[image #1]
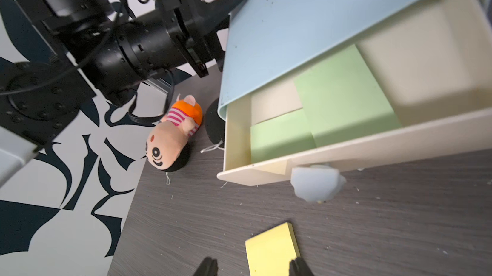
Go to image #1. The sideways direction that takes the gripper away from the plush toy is right.
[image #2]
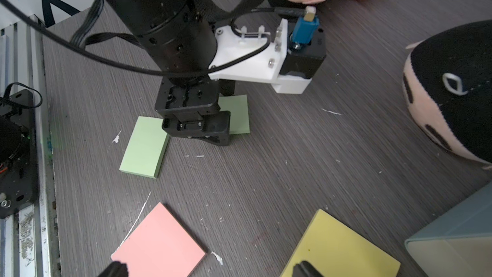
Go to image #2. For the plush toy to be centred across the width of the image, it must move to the left.
